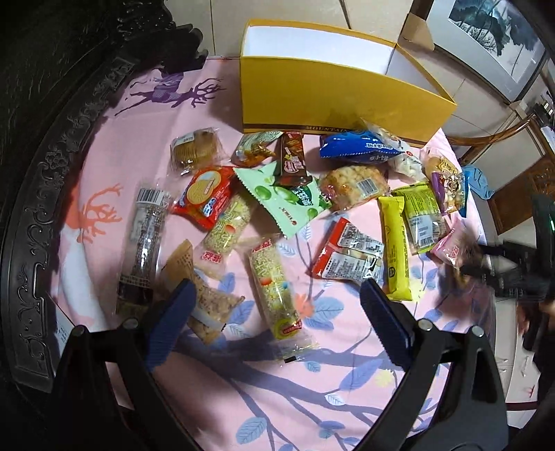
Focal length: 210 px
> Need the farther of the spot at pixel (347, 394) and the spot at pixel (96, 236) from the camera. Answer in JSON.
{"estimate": "spot at pixel (96, 236)"}
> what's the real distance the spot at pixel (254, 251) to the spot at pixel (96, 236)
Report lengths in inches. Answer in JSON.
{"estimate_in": 8.3}
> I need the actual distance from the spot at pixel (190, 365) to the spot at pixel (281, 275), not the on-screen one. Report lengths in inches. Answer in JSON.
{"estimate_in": 5.3}
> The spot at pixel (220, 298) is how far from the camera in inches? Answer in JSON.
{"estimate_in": 7.3}
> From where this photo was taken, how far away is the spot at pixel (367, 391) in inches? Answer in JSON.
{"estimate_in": 6.6}
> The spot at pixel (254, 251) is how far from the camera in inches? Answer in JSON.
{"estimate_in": 8.0}
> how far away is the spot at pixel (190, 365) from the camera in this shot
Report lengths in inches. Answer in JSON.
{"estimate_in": 6.7}
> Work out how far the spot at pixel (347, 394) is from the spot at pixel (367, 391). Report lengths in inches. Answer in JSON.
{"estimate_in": 1.0}
